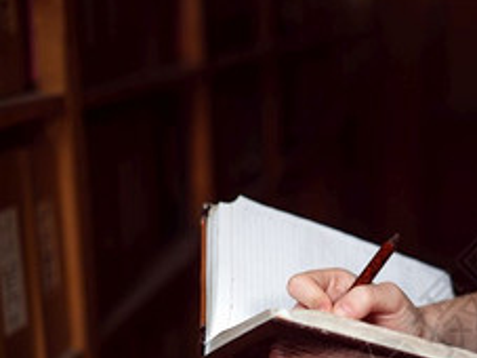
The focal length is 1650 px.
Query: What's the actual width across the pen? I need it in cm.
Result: 0.8
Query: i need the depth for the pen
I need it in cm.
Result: 112.7
